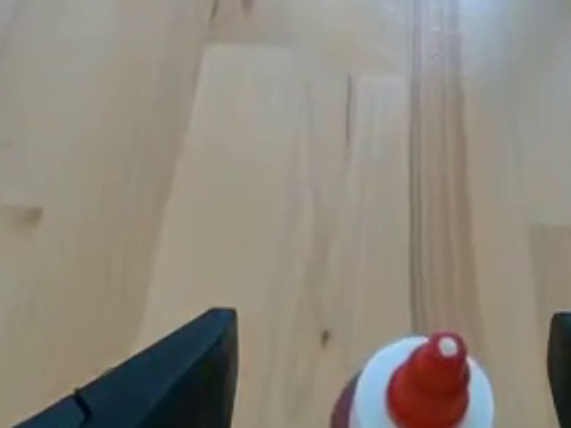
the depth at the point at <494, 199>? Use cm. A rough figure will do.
About 28 cm.
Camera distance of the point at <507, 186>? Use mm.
About 279 mm.
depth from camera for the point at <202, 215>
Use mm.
About 272 mm.
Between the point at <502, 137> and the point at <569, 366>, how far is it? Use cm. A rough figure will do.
About 21 cm.
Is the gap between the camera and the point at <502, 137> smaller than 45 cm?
Yes.
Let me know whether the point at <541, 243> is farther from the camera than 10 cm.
Yes.
